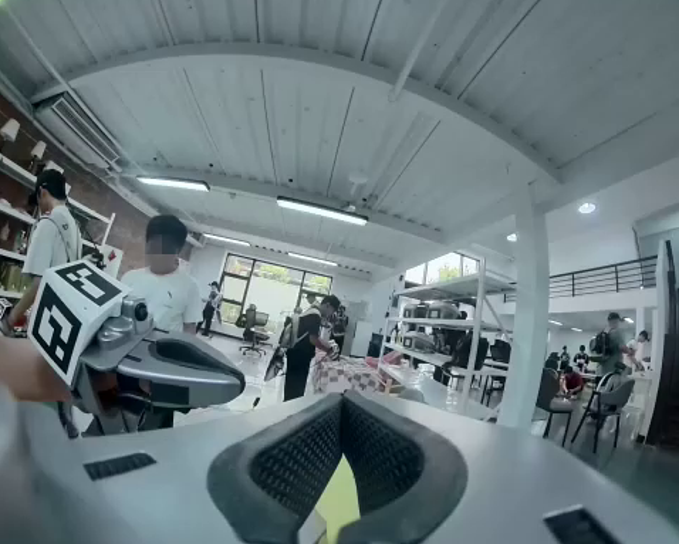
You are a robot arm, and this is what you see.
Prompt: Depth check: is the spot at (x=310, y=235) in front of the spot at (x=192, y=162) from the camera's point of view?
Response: No.

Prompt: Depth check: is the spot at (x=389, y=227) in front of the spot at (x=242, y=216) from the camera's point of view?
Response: Yes.

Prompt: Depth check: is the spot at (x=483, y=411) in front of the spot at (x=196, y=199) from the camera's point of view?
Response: Yes.

